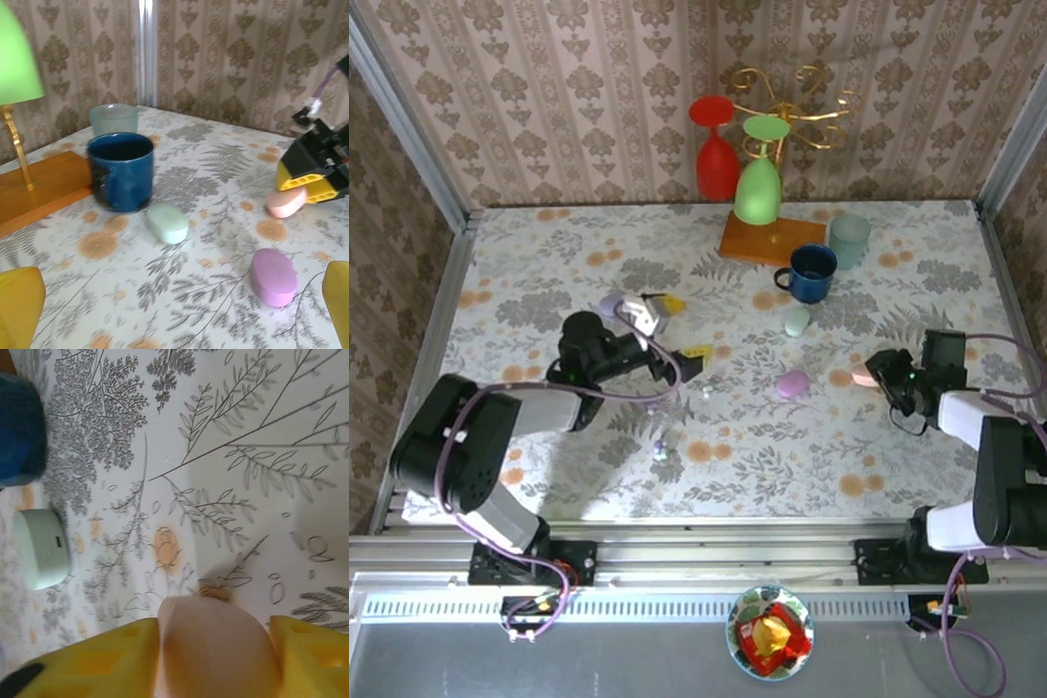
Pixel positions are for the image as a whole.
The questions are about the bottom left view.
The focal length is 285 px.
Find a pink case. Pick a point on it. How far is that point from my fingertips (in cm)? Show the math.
Where the fingertips would meet: pixel (215, 631), depth ≈ 9.3 cm
Pink case: pixel (213, 659), depth ≈ 7.4 cm
Ahead = object depth - fingertip depth = 7.4 - 9.3 = -1.9 cm
Right of the fingertips ≈ -0.1 cm
Down from the fingertips ≈ 0.0 cm
Total distance = √(ahead² + right² + down²) = √((-1.9)² + (-0.1)² + 0.0²) = 1.9 cm
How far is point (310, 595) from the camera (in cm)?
9.3
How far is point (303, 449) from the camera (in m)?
0.088
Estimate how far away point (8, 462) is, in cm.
19.5
